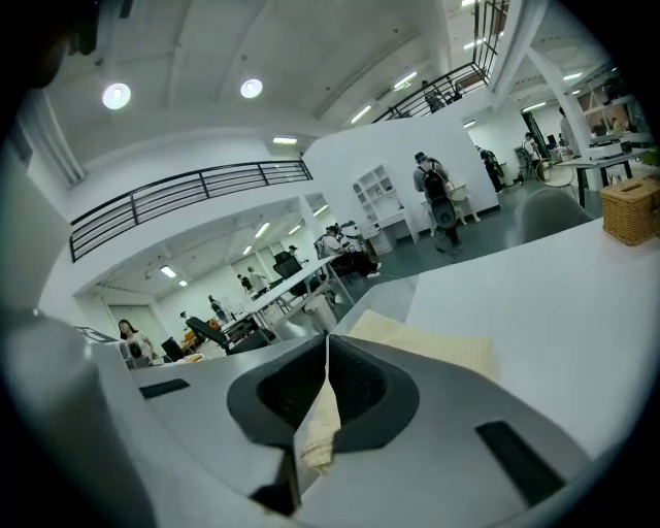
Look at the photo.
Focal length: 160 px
Is the camera more than 6.2m away from the spot at pixel (231, 218)? no
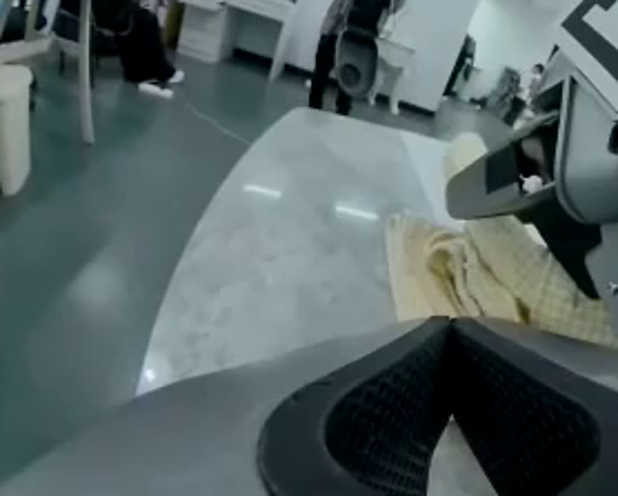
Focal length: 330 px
Is the camera more than 4m away from the spot at pixel (205, 16)? no
